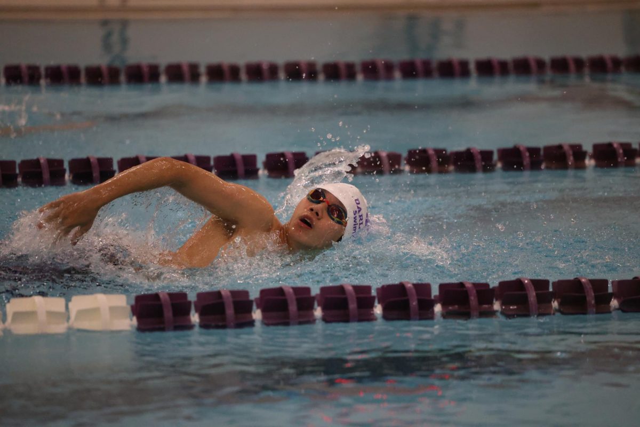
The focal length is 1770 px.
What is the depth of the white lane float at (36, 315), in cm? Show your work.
Edges: (6, 315), (67, 314)
Physical size ~ 23.1 cm
Apparent size = sqrt((67 - 6)**2 + (315 - 314)**2) = 61 px
Depth = focal length * physical size / apparent size = 1770 * 23.1 / 61 = 670.3 cm
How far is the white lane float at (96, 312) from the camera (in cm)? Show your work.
Edges: (69, 312), (130, 311)
Physical size ~ 23.7 cm
Apparent size = sqrt((130 - 69)**2 + (312 - 311)**2) = 61 px
Depth = focal length * physical size / apparent size = 1770 * 23.7 / 61 = 687.7 cm
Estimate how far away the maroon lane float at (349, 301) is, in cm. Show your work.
Edges: (316, 300), (375, 298)
Physical size ~ 23.9 cm
Apparent size = sqrt((375 - 316)**2 + (300 - 298)**2) = 59 px
Depth = focal length * physical size / apparent size = 1770 * 23.9 / 59 = 717.0 cm
